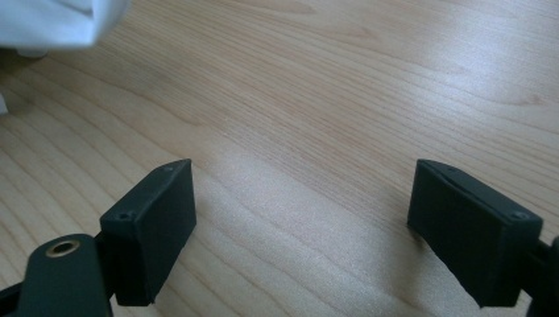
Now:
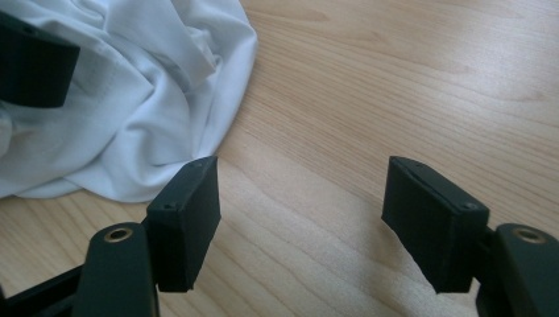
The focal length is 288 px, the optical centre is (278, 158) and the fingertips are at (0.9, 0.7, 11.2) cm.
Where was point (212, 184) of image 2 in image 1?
[185, 188]
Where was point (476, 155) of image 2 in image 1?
[474, 163]
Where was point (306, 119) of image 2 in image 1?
[291, 122]
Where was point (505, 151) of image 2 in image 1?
[504, 158]
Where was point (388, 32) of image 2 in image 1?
[378, 28]
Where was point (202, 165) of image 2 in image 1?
[172, 169]
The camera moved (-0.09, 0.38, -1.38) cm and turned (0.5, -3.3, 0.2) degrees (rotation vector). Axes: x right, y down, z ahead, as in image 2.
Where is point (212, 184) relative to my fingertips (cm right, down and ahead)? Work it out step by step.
Same point in image 1: (185, 188)
Lens distortion: small
With the camera's turn undone = (185, 188) rotated by (-0.5, 3.3, -0.2) degrees = (203, 190)
Parallax in x = 203 - 212 = -9 px, too small to triangulate
Depth: about 8.7 cm
Right of the camera = (x - centre x) * depth / focal length = (212 - 278) * 8.7 / 288 = -2.0 cm
Down from the camera = (y - centre y) * depth / focal length = (184 - 158) * 8.7 / 288 = 0.8 cm
Offset = (right, down, depth) - fingertips = (-2.0, 0.8, 8.7) - (0.9, 0.7, 11.2) = (-2.9, 0.1, -2.5) cm
Is that point where the fingertips would close? maybe
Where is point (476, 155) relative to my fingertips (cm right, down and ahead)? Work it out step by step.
Same point in image 1: (474, 163)
Lens distortion: small
With the camera's turn undone = (474, 163) rotated by (-0.5, 3.3, -0.2) degrees = (499, 165)
Parallax in x = 499 - 476 = 23 px
Pixels from centre = 499 - 278 = 221 px
Depth = (focal length * move right - pixels from centre * move ahead) / parallax = (288 * (-0.09) - 221 * (-1.38)) / 23 = (-25.92 - (-304.98)) / 23 = 279.06 / 23 = 12.1 cm
Right of the camera = (x - centre x) * depth / focal length = (476 - 278) * 12.1 / 288 = 8.3 cm
Down from the camera = (y - centre y) * depth / focal length = (155 - 158) * 12.1 / 288 = -0.1 cm
Offset = (right, down, depth) - fingertips = (8.3, -0.1, 12.1) - (0.9, 0.7, 11.2) = (7.4, -0.8, 0.9) cm
Is that point where the fingertips would close? no
